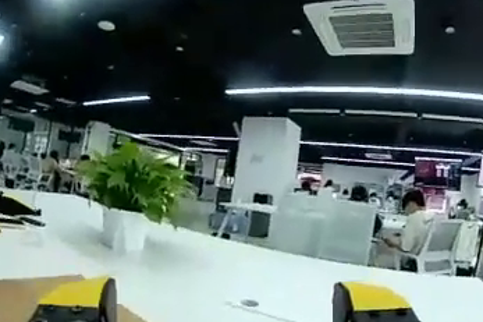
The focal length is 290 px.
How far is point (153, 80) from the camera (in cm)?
454.6
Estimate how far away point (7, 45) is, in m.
3.466
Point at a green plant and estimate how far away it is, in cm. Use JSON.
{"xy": [128, 179], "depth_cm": 80.3}
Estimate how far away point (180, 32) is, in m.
3.119
